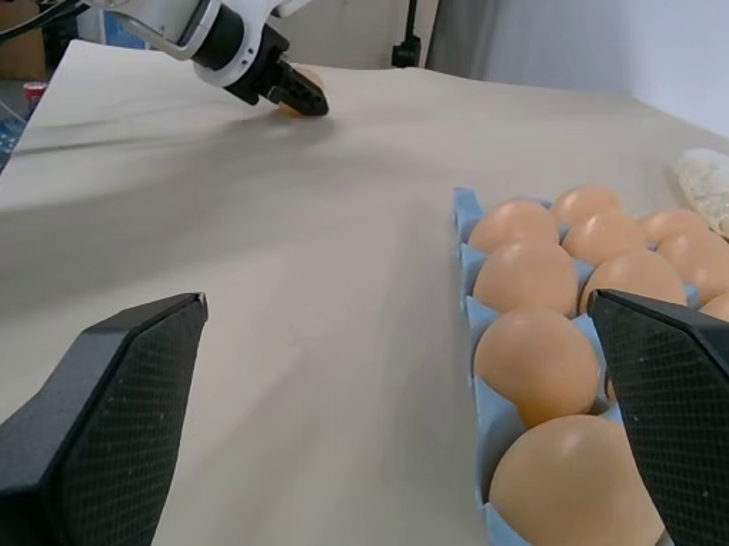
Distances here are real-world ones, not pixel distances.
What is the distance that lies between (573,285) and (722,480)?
18.2 cm

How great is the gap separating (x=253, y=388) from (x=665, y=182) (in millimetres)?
469

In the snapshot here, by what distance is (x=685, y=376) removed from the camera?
7.3 centimetres

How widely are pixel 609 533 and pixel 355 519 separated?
2.83 inches

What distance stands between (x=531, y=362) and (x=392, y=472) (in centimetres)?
5.9

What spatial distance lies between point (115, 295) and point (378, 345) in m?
0.120

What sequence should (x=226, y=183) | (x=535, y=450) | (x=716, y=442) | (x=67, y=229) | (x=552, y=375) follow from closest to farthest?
(x=716, y=442) < (x=535, y=450) < (x=552, y=375) < (x=67, y=229) < (x=226, y=183)

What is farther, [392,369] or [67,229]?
[67,229]

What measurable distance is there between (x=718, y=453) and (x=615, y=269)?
189 mm

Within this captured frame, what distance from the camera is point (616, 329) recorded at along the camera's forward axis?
95 millimetres

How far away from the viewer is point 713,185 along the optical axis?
1.461 ft

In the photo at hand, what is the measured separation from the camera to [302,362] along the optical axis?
230 mm

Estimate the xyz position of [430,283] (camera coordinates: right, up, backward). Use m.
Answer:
(0.035, -0.006, -0.298)

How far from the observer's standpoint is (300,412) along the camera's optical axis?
206mm

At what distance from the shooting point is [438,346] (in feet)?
0.832

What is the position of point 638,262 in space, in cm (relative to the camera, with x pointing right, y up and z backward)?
(11.8, 0.5, -24.1)

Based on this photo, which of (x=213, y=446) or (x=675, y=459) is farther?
(x=213, y=446)

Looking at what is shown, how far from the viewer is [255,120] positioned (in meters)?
0.493

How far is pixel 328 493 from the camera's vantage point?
6.99 inches

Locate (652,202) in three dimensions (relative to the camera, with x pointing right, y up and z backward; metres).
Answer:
(0.242, 0.060, -0.470)

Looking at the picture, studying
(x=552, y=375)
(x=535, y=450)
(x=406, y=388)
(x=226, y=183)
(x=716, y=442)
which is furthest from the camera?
(x=226, y=183)

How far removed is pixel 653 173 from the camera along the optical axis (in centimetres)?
54.3
